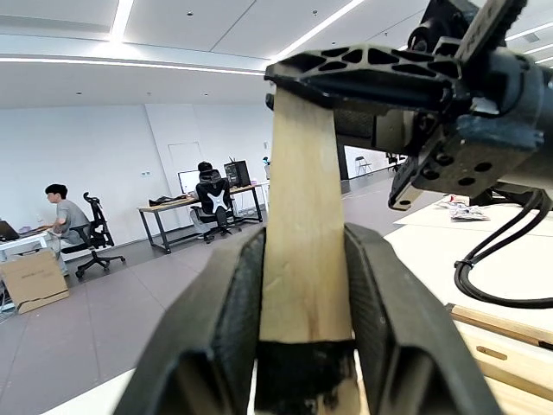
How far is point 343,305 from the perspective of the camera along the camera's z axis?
83mm

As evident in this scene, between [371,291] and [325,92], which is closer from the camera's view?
[371,291]

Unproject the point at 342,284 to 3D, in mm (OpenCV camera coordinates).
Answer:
(16, 21, 85)

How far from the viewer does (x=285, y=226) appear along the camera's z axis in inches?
3.54

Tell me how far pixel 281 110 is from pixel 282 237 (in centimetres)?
5.1

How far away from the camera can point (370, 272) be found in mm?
66

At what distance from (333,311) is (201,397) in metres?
0.042

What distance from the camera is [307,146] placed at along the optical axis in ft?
0.333

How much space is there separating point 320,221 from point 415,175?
0.075 m

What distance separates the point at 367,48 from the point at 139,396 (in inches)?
5.05

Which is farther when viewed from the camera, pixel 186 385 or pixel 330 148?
pixel 330 148

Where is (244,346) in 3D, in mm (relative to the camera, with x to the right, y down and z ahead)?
(-12, 32, 66)

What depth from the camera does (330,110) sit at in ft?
0.335

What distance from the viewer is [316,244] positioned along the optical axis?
0.089 m

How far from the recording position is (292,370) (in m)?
0.076

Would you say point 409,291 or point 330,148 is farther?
point 330,148

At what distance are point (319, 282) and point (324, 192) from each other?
3.4 centimetres

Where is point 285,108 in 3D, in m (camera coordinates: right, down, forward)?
(-0.003, -0.044, 0.103)

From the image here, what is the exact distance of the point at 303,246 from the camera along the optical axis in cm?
8.8

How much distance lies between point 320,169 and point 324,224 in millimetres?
23

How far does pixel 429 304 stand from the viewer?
5.8 cm
